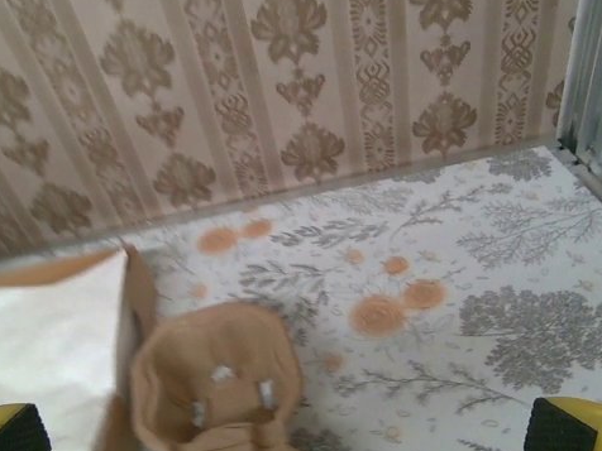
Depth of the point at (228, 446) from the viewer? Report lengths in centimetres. 27.1
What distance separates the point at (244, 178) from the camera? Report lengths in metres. 0.541
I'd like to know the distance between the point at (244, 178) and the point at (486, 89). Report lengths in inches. 10.5
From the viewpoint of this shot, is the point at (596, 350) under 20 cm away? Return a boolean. false
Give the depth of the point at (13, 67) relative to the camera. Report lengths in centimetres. 43.7
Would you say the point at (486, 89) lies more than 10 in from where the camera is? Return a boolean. true
